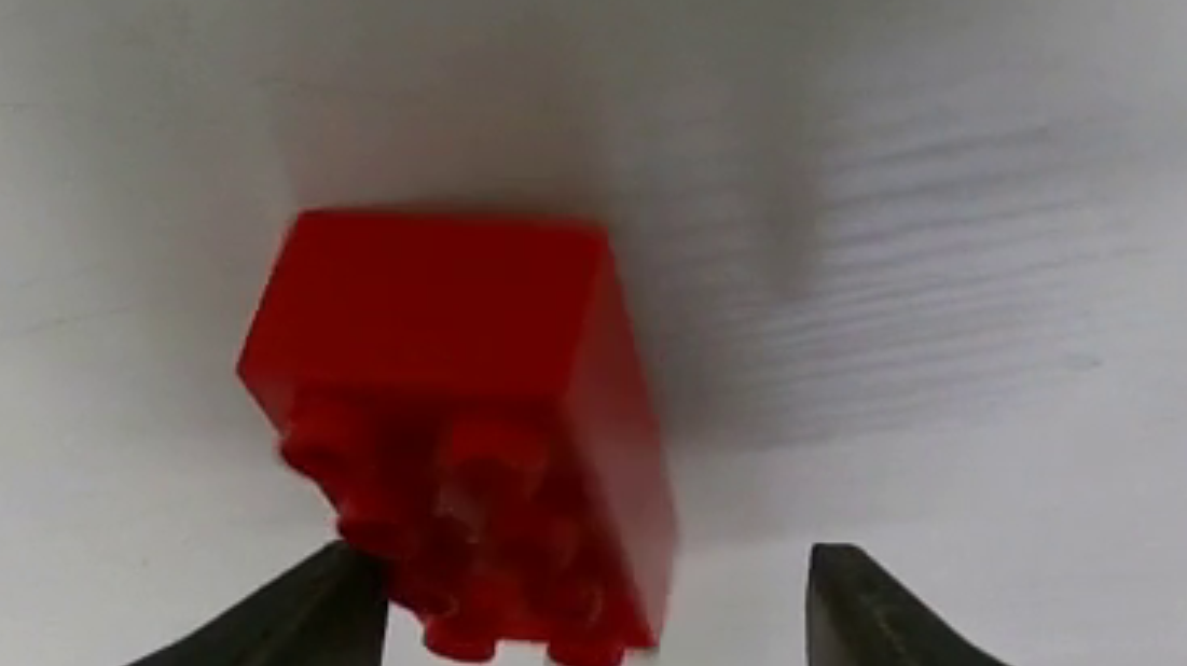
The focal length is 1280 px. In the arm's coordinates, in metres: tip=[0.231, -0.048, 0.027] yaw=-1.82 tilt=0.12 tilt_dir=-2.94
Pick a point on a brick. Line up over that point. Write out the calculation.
Brick: at (473, 425)
Where the gripper would land: (590, 568)
Gap right in the image ≈ -0.009 m
Gap up in the image ≈ 0.040 m
Image right, in the arm's axes = (cos(yaw), sin(yaw)) = (cos(-1.82), sin(-1.82)) = (-0.247, -0.969)
Image up, in the arm's axes = (-sin(yaw), cos(yaw)) = (0.969, -0.247)
Move = gap right × image right + gap up × image up = -0.009 × (-0.247, -0.969) + 0.040 × (0.969, -0.247) = (0.041, -0.001) m
Target = tip + move = (0.231, -0.048) + (0.041, -0.001) = (0.272, -0.049) m
Distance to move = √(0.041² + (-0.001)²) = 0.041 m
Lined up already (within 0.02 m)? 0.041 ≥ 0.02, so no
